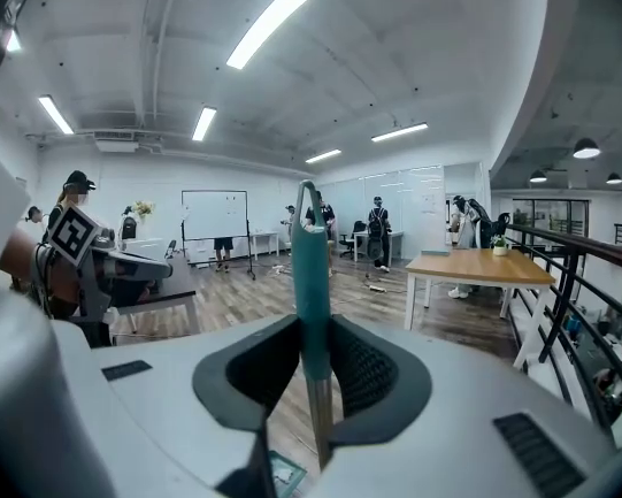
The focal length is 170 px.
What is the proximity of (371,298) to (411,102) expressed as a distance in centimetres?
412.2

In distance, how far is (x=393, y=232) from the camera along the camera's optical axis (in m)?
3.91

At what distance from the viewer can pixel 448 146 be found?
296.1 cm

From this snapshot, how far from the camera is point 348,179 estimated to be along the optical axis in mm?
5133

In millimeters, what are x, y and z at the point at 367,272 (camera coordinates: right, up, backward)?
(1091, -460, -3279)

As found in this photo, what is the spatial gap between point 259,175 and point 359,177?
3.12 meters

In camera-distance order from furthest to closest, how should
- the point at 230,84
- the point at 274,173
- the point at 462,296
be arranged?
the point at 274,173 → the point at 230,84 → the point at 462,296

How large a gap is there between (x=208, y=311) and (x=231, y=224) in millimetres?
1706

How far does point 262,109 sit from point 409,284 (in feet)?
14.36

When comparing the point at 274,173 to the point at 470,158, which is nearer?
the point at 470,158

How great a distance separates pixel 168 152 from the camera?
2.98 metres

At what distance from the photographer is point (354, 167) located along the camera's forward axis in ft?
16.13

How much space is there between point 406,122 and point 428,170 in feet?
4.53

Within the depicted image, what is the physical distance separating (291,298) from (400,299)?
1.52 m

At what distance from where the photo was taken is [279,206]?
5598mm

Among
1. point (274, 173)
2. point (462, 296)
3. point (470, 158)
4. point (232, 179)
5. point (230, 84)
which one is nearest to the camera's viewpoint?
point (462, 296)

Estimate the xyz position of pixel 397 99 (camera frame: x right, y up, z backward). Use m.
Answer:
(1.875, 3.225, -2.709)

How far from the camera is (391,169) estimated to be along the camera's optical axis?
162.98 inches

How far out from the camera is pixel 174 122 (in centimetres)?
283.8

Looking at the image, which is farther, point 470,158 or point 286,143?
point 286,143

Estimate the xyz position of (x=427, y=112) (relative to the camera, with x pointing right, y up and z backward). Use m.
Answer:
(2.704, 3.129, -2.805)

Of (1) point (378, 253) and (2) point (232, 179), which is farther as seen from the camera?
(2) point (232, 179)

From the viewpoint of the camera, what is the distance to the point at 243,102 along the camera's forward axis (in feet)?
9.34
